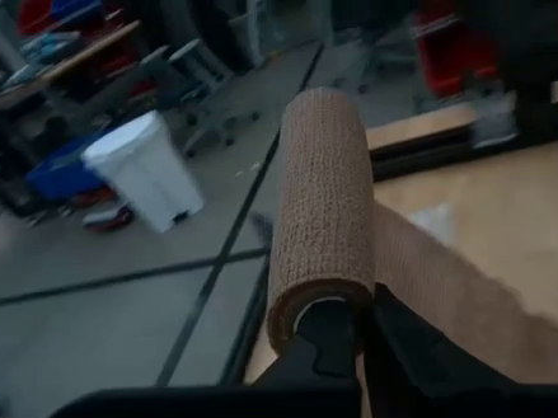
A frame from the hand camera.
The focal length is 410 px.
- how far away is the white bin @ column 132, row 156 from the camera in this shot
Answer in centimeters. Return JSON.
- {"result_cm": 230.4}
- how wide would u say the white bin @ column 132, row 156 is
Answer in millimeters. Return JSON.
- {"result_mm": 416}
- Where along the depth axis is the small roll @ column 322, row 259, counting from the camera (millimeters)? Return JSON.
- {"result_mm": 95}
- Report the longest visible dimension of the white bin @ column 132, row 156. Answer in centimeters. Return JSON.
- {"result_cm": 65.1}
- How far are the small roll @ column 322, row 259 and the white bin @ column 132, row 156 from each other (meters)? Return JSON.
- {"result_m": 2.507}
